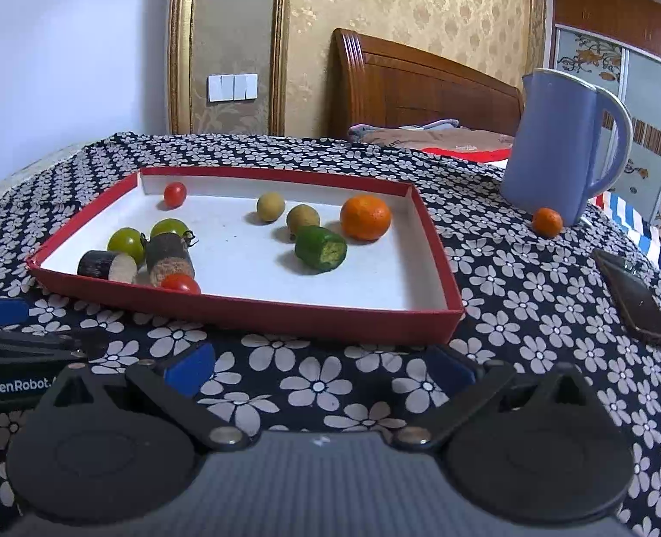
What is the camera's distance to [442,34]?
133.3 centimetres

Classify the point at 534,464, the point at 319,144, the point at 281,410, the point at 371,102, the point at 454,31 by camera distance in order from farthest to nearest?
the point at 454,31, the point at 371,102, the point at 319,144, the point at 281,410, the point at 534,464

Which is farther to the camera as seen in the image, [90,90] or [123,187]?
[90,90]

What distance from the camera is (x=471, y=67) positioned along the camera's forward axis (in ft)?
5.193

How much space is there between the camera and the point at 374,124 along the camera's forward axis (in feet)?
3.982

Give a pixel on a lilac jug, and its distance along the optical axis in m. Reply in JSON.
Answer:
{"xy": [559, 146], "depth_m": 0.359}

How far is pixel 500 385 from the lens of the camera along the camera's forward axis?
0.238 ft

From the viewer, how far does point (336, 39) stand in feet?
3.432

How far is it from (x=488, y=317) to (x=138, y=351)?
242 millimetres

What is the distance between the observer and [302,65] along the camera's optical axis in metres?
1.051

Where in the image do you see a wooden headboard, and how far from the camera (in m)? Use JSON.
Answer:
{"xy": [421, 86], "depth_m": 1.314}

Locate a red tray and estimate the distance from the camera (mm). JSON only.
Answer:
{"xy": [261, 313], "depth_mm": 174}

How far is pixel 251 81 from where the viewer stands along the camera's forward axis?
938 millimetres

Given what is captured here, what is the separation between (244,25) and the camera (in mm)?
812

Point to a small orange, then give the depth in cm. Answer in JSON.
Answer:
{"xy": [548, 222], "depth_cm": 34.5}

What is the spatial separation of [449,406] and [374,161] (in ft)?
1.635

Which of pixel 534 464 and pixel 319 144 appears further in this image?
pixel 319 144

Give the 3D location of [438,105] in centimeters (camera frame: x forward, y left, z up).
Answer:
(140.9, -55.2, 81.7)

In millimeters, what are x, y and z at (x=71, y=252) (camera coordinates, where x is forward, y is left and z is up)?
(223, 235, 14)

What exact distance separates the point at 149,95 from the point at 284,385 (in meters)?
1.090

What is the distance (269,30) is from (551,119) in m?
0.952
